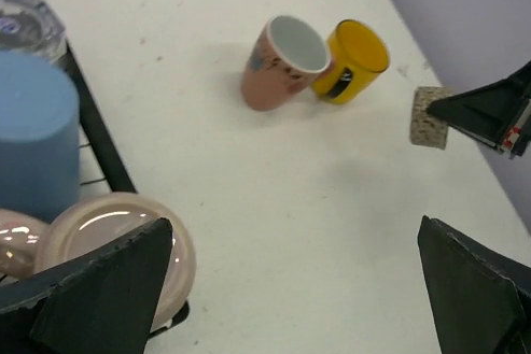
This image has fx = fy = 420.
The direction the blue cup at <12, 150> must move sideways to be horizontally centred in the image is right.
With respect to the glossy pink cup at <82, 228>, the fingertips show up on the right side of the frame.
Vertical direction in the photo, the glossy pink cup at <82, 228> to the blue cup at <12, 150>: up.
